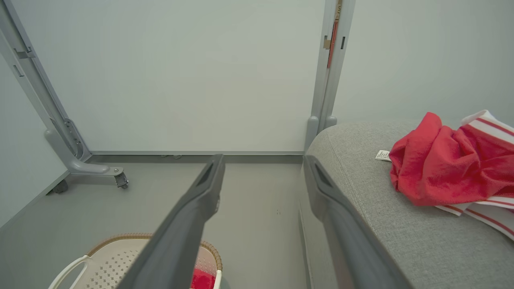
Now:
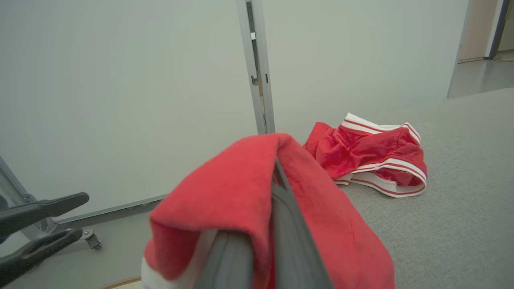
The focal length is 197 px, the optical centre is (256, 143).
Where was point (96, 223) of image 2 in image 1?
[126, 162]
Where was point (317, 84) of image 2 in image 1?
[402, 64]
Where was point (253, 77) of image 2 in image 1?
[327, 38]
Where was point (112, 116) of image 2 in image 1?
[158, 55]
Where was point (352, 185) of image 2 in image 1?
[465, 218]
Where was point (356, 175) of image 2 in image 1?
[478, 206]
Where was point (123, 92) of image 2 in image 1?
[173, 28]
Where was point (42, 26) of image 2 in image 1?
out of view
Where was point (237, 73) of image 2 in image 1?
[308, 29]
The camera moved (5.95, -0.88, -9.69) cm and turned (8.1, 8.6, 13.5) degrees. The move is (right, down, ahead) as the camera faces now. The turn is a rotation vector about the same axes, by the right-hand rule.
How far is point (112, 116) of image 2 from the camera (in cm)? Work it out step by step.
Match in image 1: (158, 55)
Lens distortion: small
Corrected for the turn = (158, 55) rotated by (-8.1, -8.6, -13.5) degrees = (107, 109)
Parallax in y = 109 - 116 = -7 px, too small to triangulate
Depth ~ 69.4 cm
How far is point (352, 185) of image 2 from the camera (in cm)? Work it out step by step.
Match in image 1: (465, 218)
Lens distortion: too large to triangulate
Depth ~ 33.4 cm
